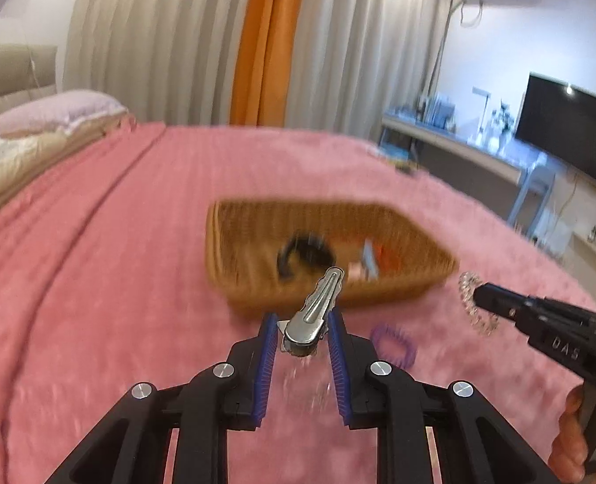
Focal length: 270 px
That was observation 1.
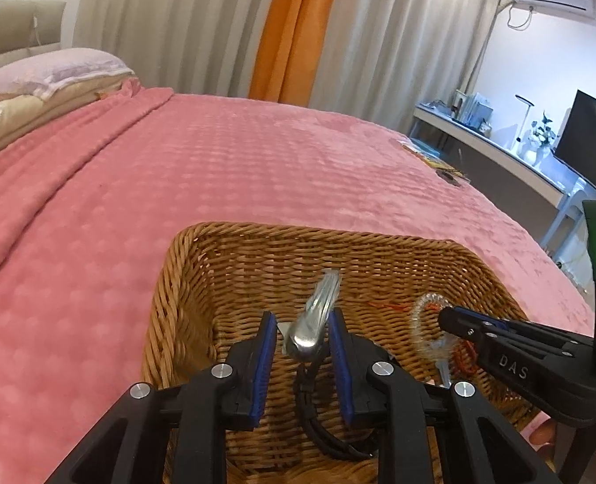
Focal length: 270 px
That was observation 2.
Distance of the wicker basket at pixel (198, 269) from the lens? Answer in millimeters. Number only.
174
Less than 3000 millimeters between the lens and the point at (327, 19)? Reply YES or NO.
YES.
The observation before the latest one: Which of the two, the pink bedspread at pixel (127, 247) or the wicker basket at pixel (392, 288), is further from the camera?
pink bedspread
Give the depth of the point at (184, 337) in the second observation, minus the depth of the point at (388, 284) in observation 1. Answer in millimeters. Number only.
-121
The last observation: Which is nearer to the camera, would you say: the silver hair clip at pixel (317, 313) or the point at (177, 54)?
silver hair clip at pixel (317, 313)
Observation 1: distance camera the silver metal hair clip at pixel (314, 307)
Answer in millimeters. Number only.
123
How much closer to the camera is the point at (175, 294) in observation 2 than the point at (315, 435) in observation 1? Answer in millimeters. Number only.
33
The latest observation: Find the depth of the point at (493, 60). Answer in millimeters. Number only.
1442
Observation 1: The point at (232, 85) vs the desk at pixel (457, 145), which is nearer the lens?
desk at pixel (457, 145)
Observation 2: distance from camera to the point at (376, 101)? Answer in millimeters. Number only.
1776
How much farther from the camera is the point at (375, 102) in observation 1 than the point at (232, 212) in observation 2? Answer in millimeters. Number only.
1726
